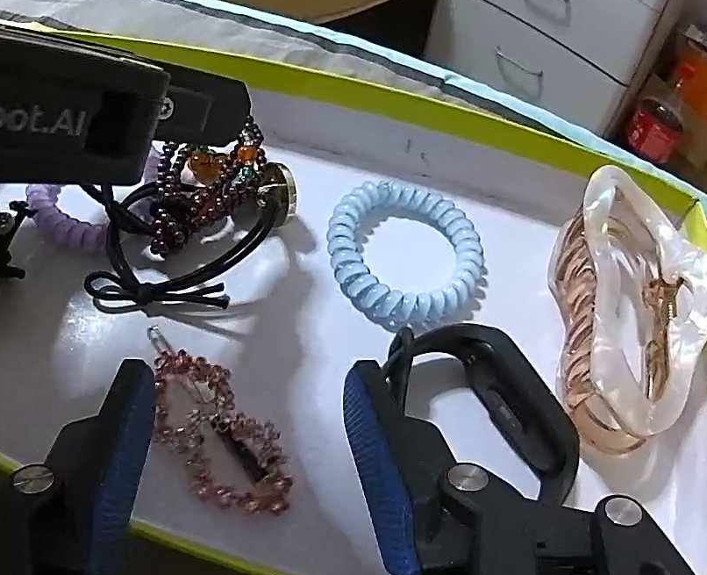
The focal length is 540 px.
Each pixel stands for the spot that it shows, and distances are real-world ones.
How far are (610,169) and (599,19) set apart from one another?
715 millimetres

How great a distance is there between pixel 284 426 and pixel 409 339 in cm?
4.0

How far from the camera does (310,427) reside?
0.141 meters

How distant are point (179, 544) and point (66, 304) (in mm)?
88

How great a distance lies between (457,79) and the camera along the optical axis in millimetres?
246

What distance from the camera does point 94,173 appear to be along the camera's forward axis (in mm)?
68

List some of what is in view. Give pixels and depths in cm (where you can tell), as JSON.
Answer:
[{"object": "pale blue spiral hair tie", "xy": [408, 258]}, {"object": "pink beaded hair clip", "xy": [228, 442], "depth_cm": 13.3}]

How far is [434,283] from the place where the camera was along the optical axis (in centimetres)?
17.4

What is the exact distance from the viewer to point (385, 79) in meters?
0.236

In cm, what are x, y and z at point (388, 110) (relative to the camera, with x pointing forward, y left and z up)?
(18.4, -1.4, 6.2)

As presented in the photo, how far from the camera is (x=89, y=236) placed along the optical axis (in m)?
0.152

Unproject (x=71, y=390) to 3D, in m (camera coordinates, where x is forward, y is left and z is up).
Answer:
(0.132, 0.076, -0.030)

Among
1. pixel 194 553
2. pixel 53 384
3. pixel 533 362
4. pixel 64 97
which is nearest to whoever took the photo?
pixel 64 97

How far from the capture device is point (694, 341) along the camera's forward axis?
0.446 ft

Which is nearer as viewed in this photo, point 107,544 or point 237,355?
point 107,544

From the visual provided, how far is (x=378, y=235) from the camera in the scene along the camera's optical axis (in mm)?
181

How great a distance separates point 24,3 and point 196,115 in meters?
0.229

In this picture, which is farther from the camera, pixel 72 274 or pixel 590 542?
pixel 72 274
